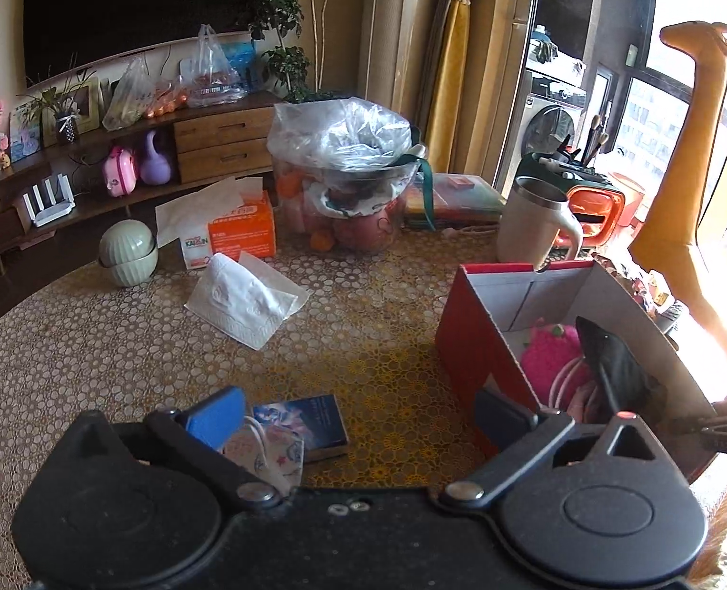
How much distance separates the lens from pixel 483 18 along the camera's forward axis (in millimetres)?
1148

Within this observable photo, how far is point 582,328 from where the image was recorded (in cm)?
28.1

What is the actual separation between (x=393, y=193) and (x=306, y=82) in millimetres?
1385

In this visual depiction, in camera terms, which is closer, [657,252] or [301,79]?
[657,252]

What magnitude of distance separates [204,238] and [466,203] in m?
0.410

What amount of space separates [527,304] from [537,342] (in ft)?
0.263

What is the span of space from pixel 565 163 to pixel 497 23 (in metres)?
1.167

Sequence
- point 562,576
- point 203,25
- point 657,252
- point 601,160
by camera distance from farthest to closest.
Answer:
point 601,160 → point 203,25 → point 657,252 → point 562,576

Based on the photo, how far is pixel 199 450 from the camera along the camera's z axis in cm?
7.1

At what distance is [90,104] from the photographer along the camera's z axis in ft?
3.569

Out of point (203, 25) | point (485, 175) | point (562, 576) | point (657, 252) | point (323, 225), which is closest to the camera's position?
point (562, 576)

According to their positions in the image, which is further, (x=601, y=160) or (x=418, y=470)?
(x=601, y=160)

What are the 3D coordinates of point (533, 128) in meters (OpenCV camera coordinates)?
(0.912, -0.902, 1.602)

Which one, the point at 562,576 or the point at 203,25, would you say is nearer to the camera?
the point at 562,576

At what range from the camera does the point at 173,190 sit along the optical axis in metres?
1.317

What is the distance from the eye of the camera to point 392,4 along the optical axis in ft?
3.839

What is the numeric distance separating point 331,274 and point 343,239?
0.178 ft

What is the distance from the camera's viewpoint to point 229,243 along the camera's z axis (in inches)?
17.14

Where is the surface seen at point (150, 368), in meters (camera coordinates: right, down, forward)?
(-0.226, 0.077, 0.323)

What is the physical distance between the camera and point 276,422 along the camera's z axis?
0.880ft

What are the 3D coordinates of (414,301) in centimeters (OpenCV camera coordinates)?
(6.3, 0.8, 43.7)

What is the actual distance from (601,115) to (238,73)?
2.400 meters

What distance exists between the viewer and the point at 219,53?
119.9 centimetres
